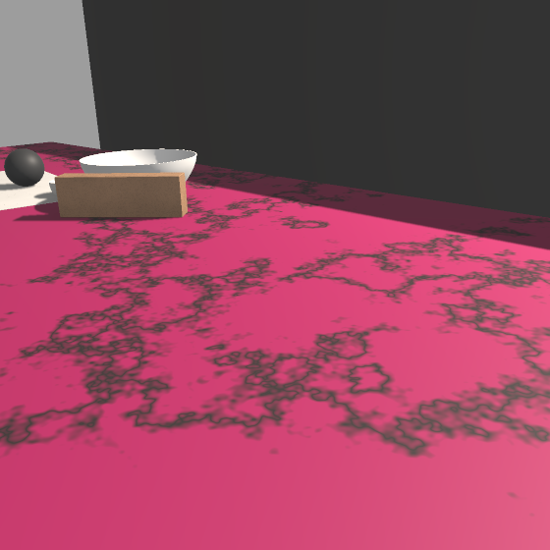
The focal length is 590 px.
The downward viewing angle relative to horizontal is 19 deg.
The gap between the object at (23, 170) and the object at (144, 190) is 23 cm.
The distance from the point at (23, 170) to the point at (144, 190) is 35 cm.
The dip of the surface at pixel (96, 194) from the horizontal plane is 90 deg.
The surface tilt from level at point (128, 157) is 71 deg.
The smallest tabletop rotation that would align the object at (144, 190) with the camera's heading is 83 deg.
